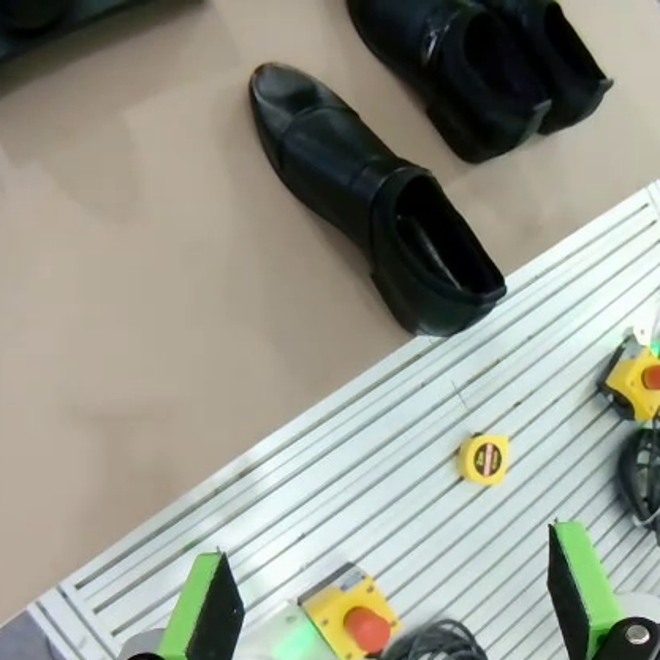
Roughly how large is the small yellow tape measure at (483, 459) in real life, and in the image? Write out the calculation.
Real size ~ 5.7 cm
Edges: (483, 436), (483, 485)
Apparent size = 485 - 436 = 49 px
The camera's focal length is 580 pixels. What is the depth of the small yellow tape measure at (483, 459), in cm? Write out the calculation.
Distance from the camera = focal length * real size / apparent size = 580 * 5.7 / 49 = 67.5 cm
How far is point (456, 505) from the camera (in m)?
0.668
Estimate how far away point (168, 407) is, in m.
0.410
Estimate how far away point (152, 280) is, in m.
0.407
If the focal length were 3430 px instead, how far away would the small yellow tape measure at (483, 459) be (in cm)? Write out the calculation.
Distance from the camera = focal length * real size / apparent size = 3430 * 5.7 / 49 = 399.0 cm
